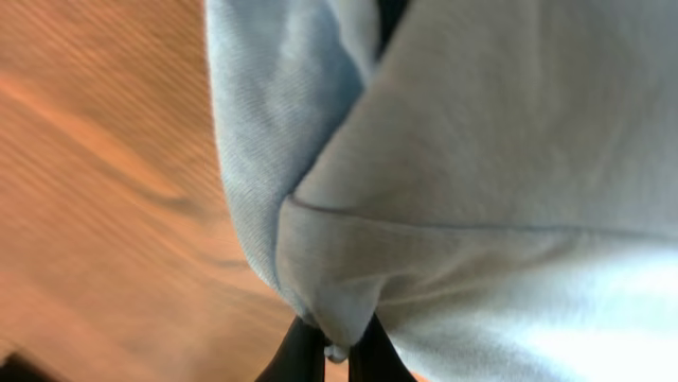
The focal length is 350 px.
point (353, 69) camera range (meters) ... 0.093
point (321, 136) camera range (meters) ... 0.103
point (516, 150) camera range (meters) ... 0.094
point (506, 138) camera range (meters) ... 0.093
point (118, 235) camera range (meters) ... 0.146
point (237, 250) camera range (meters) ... 0.132
